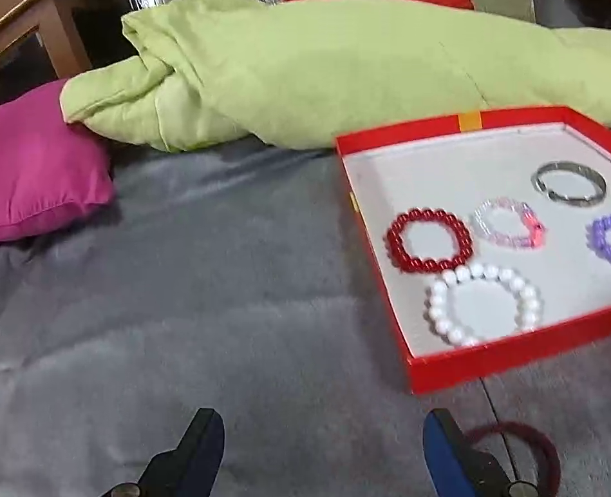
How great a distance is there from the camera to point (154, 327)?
0.27m

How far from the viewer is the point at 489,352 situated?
16.1 cm

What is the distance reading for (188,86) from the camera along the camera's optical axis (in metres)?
0.39

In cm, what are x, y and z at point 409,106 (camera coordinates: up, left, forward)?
(14.9, -10.4, 37.8)

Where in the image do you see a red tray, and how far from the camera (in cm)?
(566, 332), 15.7 cm

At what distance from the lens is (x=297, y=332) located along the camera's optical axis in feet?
0.76

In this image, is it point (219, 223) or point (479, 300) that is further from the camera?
point (219, 223)

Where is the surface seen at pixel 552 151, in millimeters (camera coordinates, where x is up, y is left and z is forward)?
(103, -233, 321)

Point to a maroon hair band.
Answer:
(532, 445)

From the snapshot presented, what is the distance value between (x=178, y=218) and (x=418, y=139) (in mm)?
262

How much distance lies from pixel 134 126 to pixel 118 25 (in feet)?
2.22

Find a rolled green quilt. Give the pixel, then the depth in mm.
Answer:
(385, 66), 364 mm

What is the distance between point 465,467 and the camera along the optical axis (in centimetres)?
7.9

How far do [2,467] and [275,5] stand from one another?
20.96 inches

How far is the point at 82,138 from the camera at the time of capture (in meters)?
0.42

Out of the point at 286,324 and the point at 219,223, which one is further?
the point at 219,223

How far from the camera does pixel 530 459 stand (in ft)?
0.43

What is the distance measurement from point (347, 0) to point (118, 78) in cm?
27.8

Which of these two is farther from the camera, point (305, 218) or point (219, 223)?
point (219, 223)

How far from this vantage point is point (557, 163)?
28.9cm
